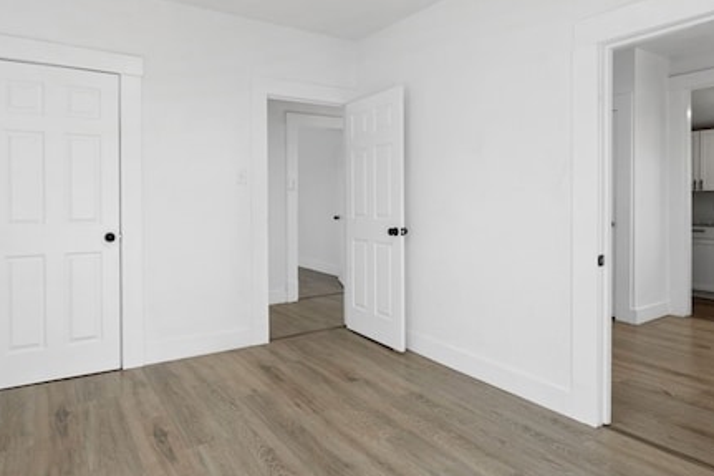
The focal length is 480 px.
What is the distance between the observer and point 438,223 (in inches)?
144

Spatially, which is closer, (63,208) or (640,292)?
(63,208)

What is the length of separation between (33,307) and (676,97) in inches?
240

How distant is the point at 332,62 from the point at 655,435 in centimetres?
360

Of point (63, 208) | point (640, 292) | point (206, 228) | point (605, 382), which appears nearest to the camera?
point (605, 382)

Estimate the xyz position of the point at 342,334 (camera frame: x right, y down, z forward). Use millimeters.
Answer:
(-141, 851, 4376)

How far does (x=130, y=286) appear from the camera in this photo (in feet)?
11.2

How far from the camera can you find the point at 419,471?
224 centimetres

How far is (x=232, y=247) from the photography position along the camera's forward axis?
12.8ft

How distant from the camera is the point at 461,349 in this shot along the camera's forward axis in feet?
11.5

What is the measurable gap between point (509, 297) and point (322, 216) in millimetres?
5045

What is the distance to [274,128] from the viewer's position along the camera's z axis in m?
5.53

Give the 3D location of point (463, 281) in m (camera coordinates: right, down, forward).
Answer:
(0.75, 0.30, 3.48)

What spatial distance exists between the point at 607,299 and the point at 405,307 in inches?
61.6

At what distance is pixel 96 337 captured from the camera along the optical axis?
3.35 metres

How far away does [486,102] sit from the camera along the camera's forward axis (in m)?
3.21

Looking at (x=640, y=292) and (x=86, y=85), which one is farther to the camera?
(x=640, y=292)

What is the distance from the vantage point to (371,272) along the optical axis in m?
4.14

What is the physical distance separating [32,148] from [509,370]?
3.41 meters

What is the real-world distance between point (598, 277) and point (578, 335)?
347 mm

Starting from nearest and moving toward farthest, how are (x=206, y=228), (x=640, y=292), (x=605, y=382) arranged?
(x=605, y=382) < (x=206, y=228) < (x=640, y=292)

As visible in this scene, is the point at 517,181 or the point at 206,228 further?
the point at 206,228

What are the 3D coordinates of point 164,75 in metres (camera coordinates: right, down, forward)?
(-1.45, -1.23, 3.49)
